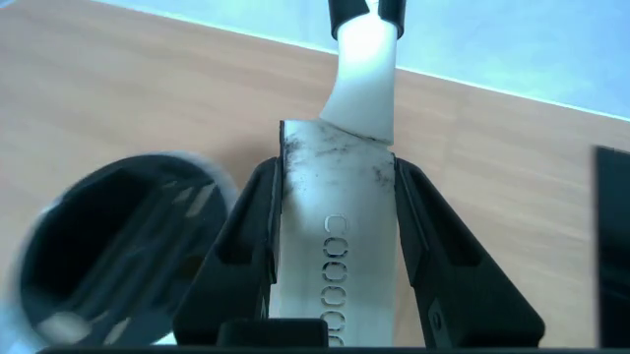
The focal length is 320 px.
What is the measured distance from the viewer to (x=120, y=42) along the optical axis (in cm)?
78.9

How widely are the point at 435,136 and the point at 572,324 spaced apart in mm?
309

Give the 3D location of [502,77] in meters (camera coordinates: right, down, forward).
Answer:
(0.320, -0.167, 0.540)

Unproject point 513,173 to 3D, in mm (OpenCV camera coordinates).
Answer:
(306, -3, 489)

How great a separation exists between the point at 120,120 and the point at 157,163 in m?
0.448

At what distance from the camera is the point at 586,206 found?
44.8 centimetres

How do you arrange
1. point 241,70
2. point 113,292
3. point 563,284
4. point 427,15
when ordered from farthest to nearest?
point 241,70 → point 427,15 → point 563,284 → point 113,292

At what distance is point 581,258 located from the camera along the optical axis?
41.1 centimetres

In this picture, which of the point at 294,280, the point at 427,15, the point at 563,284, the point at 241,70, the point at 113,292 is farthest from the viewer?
the point at 241,70

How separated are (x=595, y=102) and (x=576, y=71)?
6.9 cm

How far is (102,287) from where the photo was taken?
224 mm

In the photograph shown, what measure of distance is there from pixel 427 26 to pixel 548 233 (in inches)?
14.36

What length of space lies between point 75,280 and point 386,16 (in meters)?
0.268

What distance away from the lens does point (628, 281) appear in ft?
1.286

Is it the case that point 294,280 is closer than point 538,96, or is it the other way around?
point 294,280

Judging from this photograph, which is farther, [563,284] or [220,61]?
[220,61]

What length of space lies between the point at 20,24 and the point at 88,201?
3.129ft

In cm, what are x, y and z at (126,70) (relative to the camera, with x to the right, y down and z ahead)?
(-42.2, -23.9, 72.3)

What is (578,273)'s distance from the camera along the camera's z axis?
1.315 ft

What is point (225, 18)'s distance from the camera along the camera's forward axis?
28.32 inches

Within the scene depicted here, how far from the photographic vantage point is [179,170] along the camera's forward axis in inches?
10.34

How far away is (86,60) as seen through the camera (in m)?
0.763

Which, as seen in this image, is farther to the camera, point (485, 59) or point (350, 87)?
point (485, 59)
